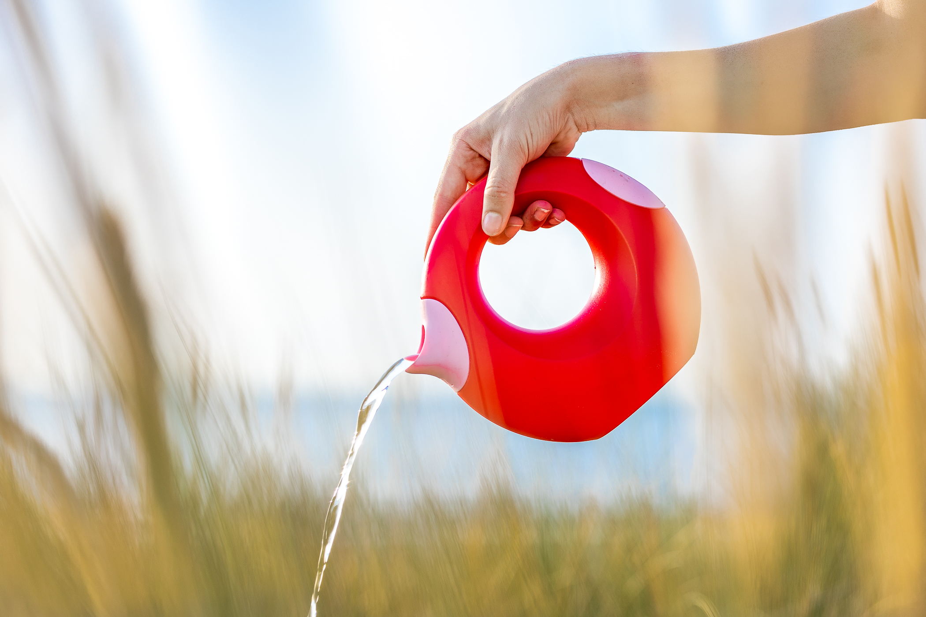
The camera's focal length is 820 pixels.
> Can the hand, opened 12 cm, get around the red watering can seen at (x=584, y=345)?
Nope
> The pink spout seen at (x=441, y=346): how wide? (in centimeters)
About 4.8 cm
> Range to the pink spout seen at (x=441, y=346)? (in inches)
About 25.4 in
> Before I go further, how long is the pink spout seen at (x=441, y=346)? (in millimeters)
About 77 mm
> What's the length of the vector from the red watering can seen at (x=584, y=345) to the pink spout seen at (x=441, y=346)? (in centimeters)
About 12.0 cm
